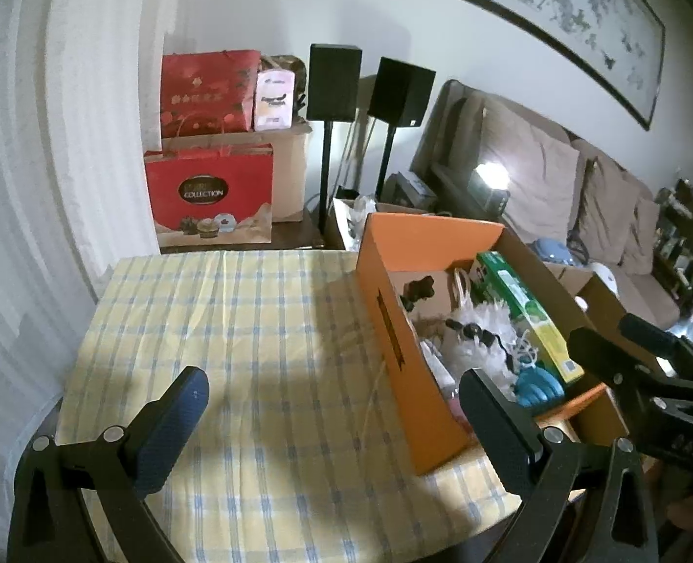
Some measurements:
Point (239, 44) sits 74.2 cm from the camera.
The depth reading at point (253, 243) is 73.4 cm.
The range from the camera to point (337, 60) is 62.4 cm.
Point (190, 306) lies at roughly 33.3 cm from the camera.
